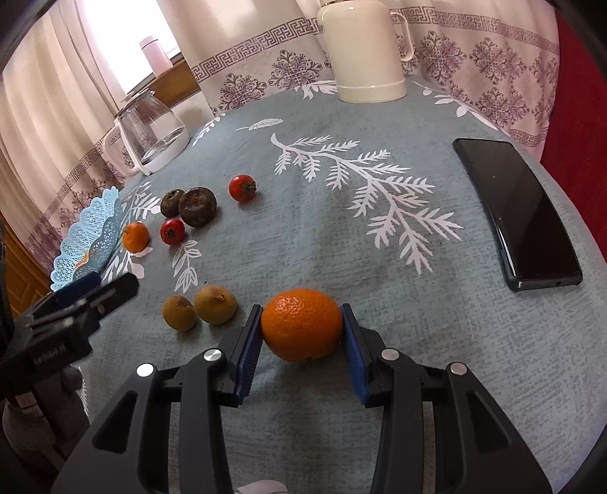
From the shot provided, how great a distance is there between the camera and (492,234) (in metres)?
0.121

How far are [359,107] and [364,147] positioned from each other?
0.442ft

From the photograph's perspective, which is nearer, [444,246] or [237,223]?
[444,246]

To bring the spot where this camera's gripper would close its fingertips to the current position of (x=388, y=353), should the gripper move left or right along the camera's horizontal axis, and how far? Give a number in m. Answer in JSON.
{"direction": "right", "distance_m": 0.031}

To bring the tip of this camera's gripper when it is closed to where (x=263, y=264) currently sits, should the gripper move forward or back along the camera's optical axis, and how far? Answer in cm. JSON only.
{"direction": "forward", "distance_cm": 4.0}

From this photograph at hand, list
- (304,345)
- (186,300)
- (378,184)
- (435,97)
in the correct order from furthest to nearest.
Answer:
(435,97), (378,184), (186,300), (304,345)

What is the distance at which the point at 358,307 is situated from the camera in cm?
12.7

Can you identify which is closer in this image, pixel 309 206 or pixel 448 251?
pixel 448 251

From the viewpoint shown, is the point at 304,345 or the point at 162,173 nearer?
the point at 304,345

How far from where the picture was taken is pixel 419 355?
0.098 m

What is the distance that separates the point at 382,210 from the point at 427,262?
2.10 inches

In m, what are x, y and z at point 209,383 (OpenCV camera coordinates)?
(-0.030, 0.043, 0.063)

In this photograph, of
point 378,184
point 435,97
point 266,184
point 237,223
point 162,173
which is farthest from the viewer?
point 162,173

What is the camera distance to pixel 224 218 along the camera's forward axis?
224 millimetres

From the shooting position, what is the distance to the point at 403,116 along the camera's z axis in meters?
0.248

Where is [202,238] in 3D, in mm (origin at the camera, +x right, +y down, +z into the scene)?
(-98, -13, 215)

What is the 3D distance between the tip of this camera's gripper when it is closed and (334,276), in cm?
3.2

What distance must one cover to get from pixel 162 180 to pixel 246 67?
0.381 meters

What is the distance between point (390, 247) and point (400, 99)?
0.295m

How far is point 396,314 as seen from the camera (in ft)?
0.381

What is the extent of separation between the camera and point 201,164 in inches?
13.20

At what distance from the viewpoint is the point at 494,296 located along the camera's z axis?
3.88 inches

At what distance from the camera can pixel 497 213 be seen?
121 millimetres

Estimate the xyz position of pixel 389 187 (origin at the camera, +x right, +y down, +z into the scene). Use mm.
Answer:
(71, -52, 176)

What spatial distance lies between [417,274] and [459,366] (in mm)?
70

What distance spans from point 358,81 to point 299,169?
0.212 metres

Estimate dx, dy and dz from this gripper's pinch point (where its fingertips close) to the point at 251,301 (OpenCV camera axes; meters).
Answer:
(-0.035, -0.002, 0.024)
